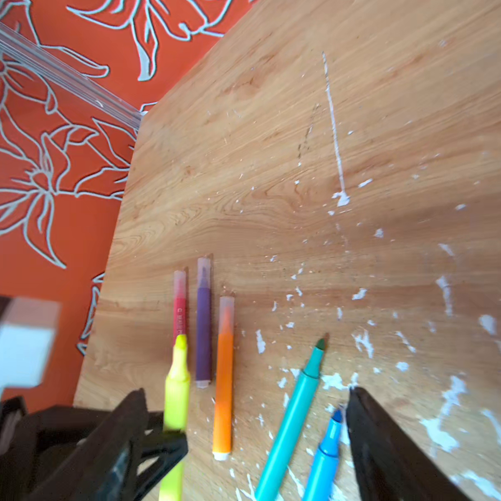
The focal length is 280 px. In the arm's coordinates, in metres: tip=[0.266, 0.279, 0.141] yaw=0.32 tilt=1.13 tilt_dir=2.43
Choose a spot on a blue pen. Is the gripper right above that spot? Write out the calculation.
Blue pen: at (325, 463)
Where the gripper would land: (399, 395)
Error right in the picture: about -0.050 m
Error up in the picture: about -0.039 m
Picture right, in the arm's axes = (cos(yaw), sin(yaw)) = (cos(0.32), sin(0.32)) = (0.949, 0.315)
Picture up, in the arm's axes = (-sin(yaw), cos(yaw)) = (-0.315, 0.949)
Move = error right * picture right + error up * picture up = -0.050 * (0.949, 0.315) + (-0.039) * (-0.315, 0.949) = (-0.035, -0.053) m
Goal = tip + move = (0.266, 0.279) + (-0.035, -0.053) = (0.231, 0.226) m
Distance to move = sqrt((-0.035)^2 + (-0.053)^2) = 0.064 m
Lined up (within 0.02 m)? 0.064 >= 0.02, so no
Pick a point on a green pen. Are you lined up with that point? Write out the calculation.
Green pen: at (299, 404)
Where the gripper would land: (399, 395)
Error right in the picture: about -0.067 m
Error up in the picture: about -0.008 m
Picture right, in the arm's axes = (cos(yaw), sin(yaw)) = (cos(0.32), sin(0.32)) = (0.949, 0.315)
Picture up, in the arm's axes = (-sin(yaw), cos(yaw)) = (-0.315, 0.949)
Move = error right * picture right + error up * picture up = -0.067 * (0.949, 0.315) + (-0.008) * (-0.315, 0.949) = (-0.061, -0.029) m
Goal = tip + move = (0.266, 0.279) + (-0.061, -0.029) = (0.205, 0.250) m
Distance to move = sqrt((-0.061)^2 + (-0.029)^2) = 0.068 m
Lined up (within 0.02 m)? 0.068 >= 0.02, so no
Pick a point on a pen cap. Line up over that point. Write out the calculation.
Pen cap: at (205, 265)
Where the gripper would land: (399, 395)
Error right in the picture: about -0.197 m
Error up in the picture: about 0.127 m
Picture right, in the arm's axes = (cos(yaw), sin(yaw)) = (cos(0.32), sin(0.32)) = (0.949, 0.315)
Picture up, in the arm's axes = (-sin(yaw), cos(yaw)) = (-0.315, 0.949)
Move = error right * picture right + error up * picture up = -0.197 * (0.949, 0.315) + 0.127 * (-0.315, 0.949) = (-0.227, 0.058) m
Goal = tip + move = (0.266, 0.279) + (-0.227, 0.058) = (0.039, 0.337) m
Distance to move = sqrt((-0.227)^2 + 0.058^2) = 0.234 m
Already lined up (within 0.02 m)? 0.234 >= 0.02, so no
